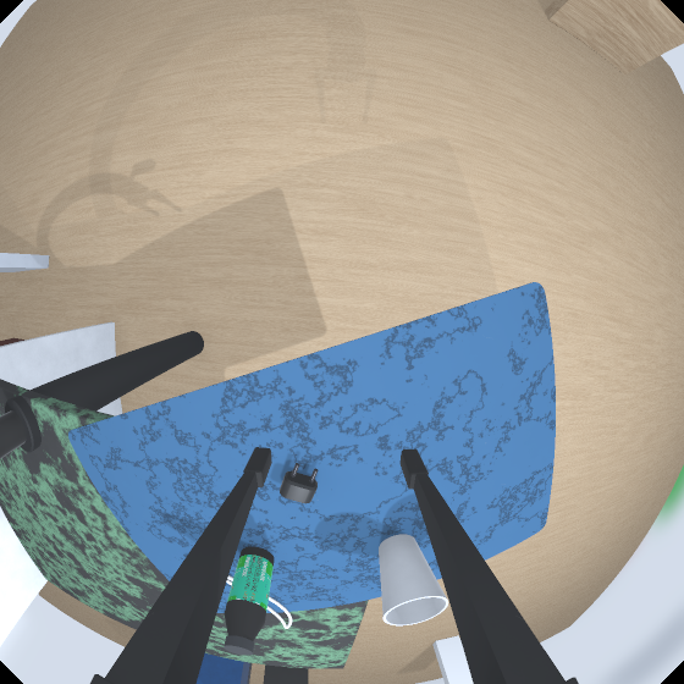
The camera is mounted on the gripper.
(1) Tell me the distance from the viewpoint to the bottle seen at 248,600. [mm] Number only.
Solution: 211
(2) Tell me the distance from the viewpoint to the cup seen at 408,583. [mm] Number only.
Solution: 219
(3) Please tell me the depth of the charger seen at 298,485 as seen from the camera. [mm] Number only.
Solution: 255
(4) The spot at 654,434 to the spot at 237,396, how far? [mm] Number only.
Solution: 2885
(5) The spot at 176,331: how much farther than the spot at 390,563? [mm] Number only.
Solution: 700
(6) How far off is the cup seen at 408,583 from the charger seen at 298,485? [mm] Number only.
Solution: 157
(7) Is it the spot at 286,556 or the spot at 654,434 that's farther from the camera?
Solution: spot at 654,434
